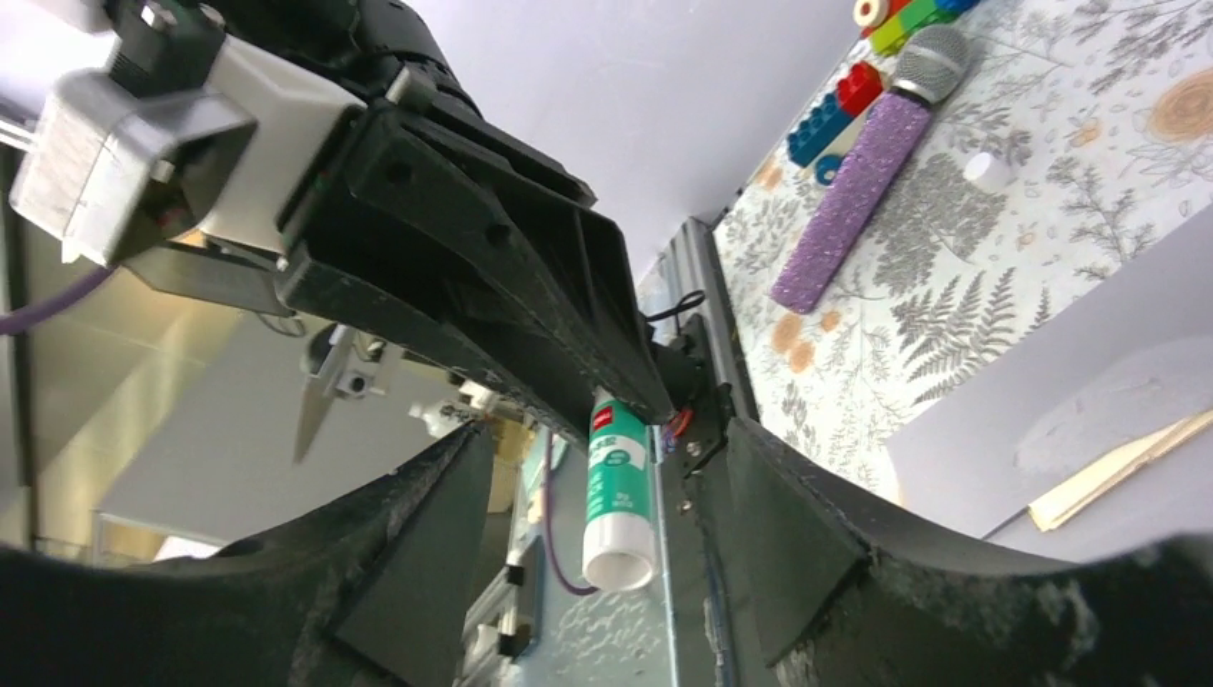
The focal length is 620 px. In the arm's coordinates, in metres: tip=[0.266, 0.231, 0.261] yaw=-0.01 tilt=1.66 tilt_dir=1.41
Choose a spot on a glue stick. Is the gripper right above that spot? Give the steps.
Glue stick: at (617, 544)
Going straight down, the gripper lands at: (1205, 657)
Offset right in the image: about -0.027 m
Offset up in the image: about -0.011 m (measured parallel to the ground, though from here the point appears above the landing spot)
Image right, in the arm's axes = (cos(yaw), sin(yaw)) = (cos(-0.01), sin(-0.01)) = (1.000, -0.010)
Image up, in the arm's axes = (-sin(yaw), cos(yaw)) = (0.010, 1.000)
Move = offset right * image right + offset up * image up = -0.027 * (1.000, -0.010) + (-0.011) * (0.010, 1.000) = (-0.027, -0.011) m
Target = tip + move = (0.266, 0.231) + (-0.027, -0.011) = (0.239, 0.220) m
Length of the move = sqrt((-0.027)^2 + (-0.011)^2) = 0.029 m
Lined up (within 0.02 m)? 0.029 >= 0.02, so no
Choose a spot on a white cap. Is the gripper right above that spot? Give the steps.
White cap: at (987, 172)
Going straight down, the gripper lands at: (1205, 657)
Offset right in the image: about 0.070 m (measured parallel to the ground, though from here the point appears left of the landing spot)
Offset up in the image: about 0.270 m
Image right, in the arm's axes = (cos(yaw), sin(yaw)) = (cos(-0.01), sin(-0.01)) = (1.000, -0.010)
Image up, in the arm's axes = (-sin(yaw), cos(yaw)) = (0.010, 1.000)
Move = offset right * image right + offset up * image up = 0.070 * (1.000, -0.010) + 0.270 * (0.010, 1.000) = (0.073, 0.269) m
Target = tip + move = (0.266, 0.231) + (0.073, 0.269) = (0.339, 0.500) m
Length of the move = sqrt(0.073^2 + 0.269^2) = 0.279 m
Lined up (within 0.02 m)? 0.279 >= 0.02, so no
